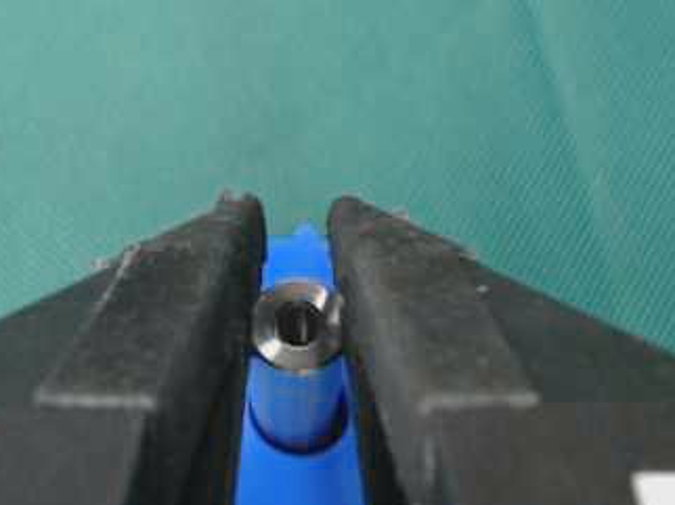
Q: Where in the image do you see the shaft, and how far from the camera (in inches)?
A: (296,323), 6 in
